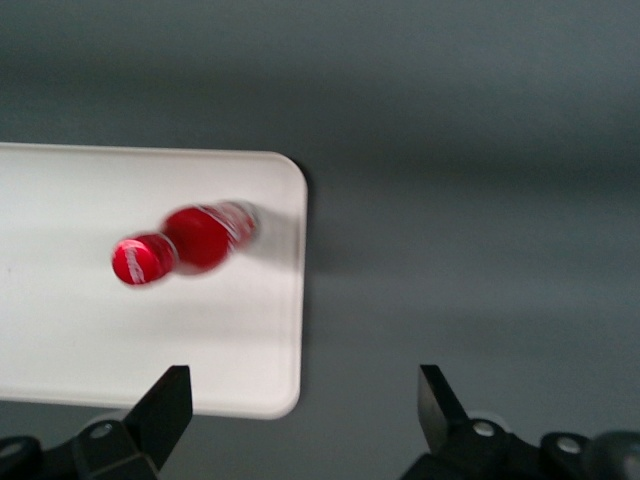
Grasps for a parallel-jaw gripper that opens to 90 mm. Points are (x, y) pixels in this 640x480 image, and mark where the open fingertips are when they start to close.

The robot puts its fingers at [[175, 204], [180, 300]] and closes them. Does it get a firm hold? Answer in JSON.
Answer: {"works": true}

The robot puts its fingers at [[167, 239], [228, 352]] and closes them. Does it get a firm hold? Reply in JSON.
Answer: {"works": false, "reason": "finger_hits_object"}

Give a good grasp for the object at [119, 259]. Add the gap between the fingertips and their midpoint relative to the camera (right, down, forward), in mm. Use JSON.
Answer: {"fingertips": [[166, 208], [195, 290]], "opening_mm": 52, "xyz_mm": [-86, 6, 230]}

